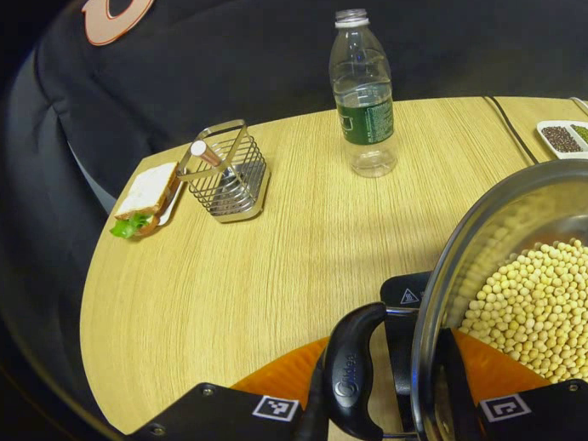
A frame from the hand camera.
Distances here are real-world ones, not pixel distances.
Pixel <476, 253> lies at a distance from pixel <556, 238> of about 3.5 inches.
Pixel <433, 320> lies at a distance from pixel <338, 378> of about 1.9 inches.
Pixel <427, 353> lies at a distance from pixel <472, 10> of about 22.2 inches.
The photo places pixel <556, 238> at a depth of 5.2 inches.
The scene depth at pixel <472, 10> is 10.3 inches.
The distance between the lens and pixel <476, 253> is 5.2 inches.
Between pixel <427, 353> and pixel <498, 201>, the object deeper in the scene is pixel <498, 201>.
